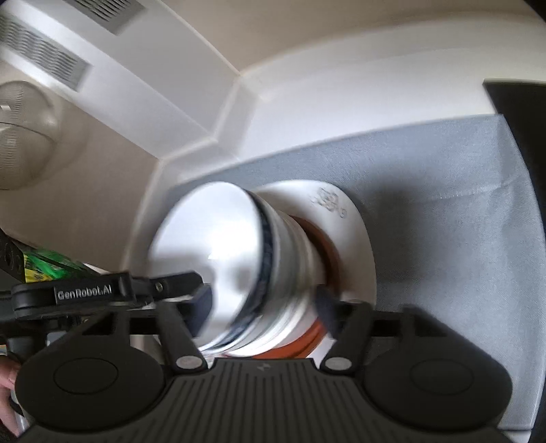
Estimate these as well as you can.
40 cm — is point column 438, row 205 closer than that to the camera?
yes
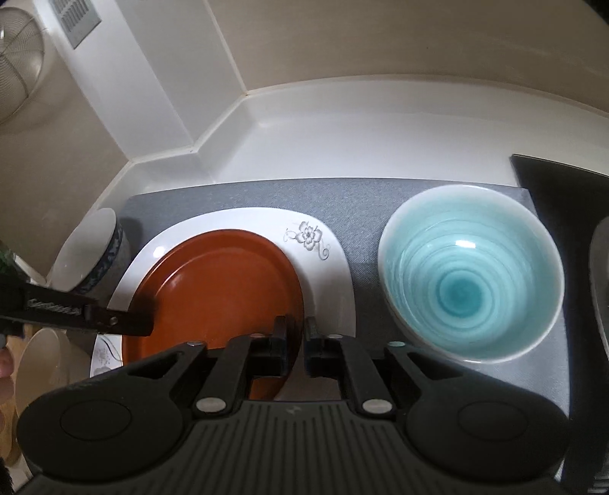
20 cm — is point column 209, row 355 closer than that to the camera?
yes
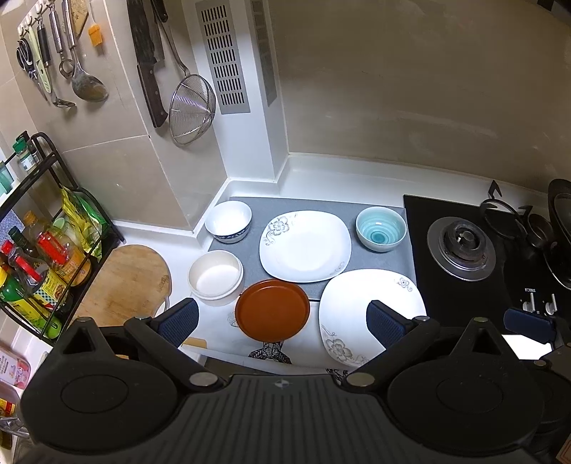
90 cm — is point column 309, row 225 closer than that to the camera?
yes
